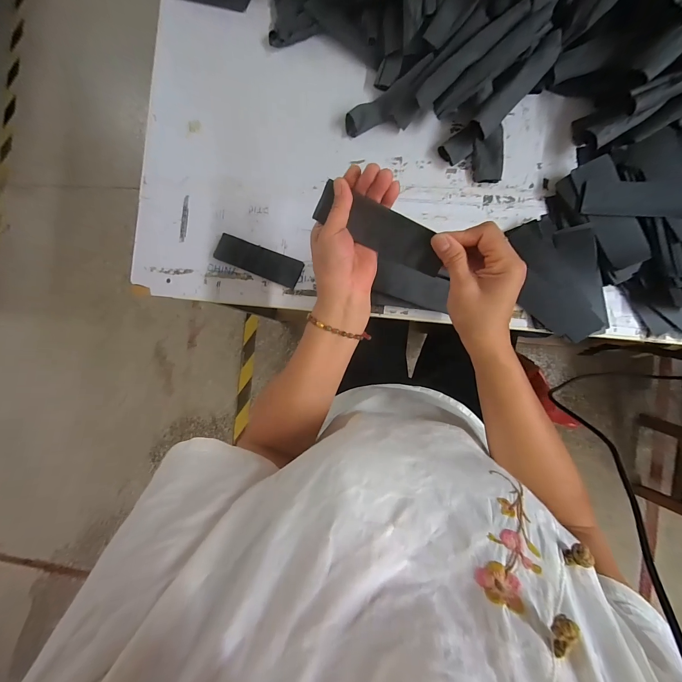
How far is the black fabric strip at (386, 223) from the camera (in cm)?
32.6
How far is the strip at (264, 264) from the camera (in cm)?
50.6
